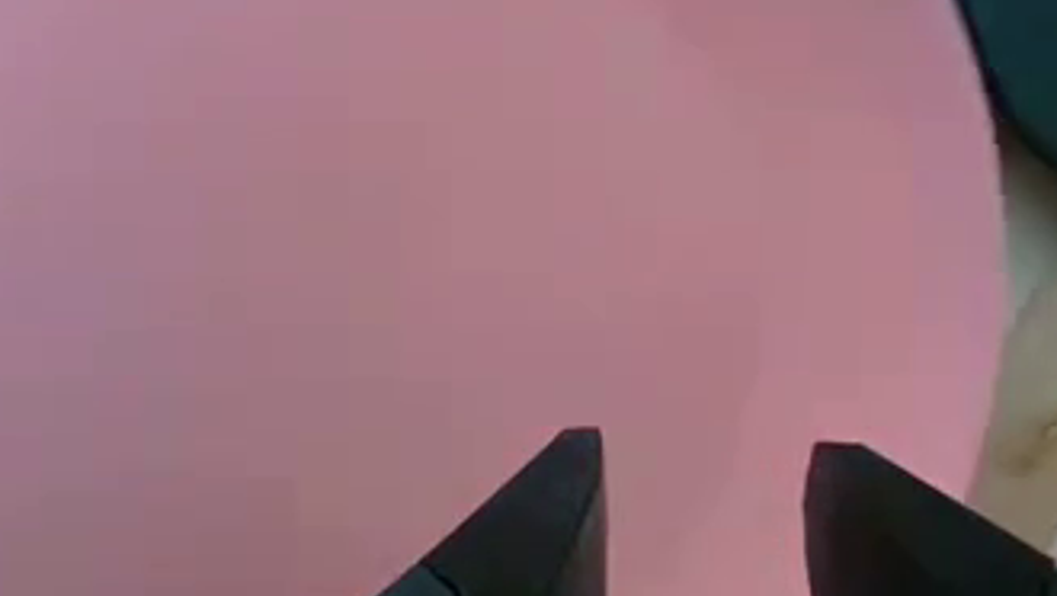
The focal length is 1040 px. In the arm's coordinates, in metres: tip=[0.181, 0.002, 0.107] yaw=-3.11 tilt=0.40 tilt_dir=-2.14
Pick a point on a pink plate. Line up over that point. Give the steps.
Pink plate: at (280, 104)
Where the gripper would land: (539, 376)
Error right in the picture: about -0.052 m
Error up in the picture: about 0.056 m
Picture right, in the arm's axes = (cos(yaw), sin(yaw)) = (cos(-3.11), sin(-3.11)) = (-1.000, -0.032)
Picture up, in the arm's axes = (-sin(yaw), cos(yaw)) = (0.032, -1.000)
Move = error right * picture right + error up * picture up = -0.052 * (-1.000, -0.032) + 0.056 * (0.032, -1.000) = (0.054, -0.054) m
Goal = tip + move = (0.181, 0.002) + (0.054, -0.054) = (0.235, -0.052) m
Distance to move = sqrt(0.054^2 + (-0.054)^2) = 0.076 m
Already lined up (within 0.02 m)? 0.076 >= 0.02, so no
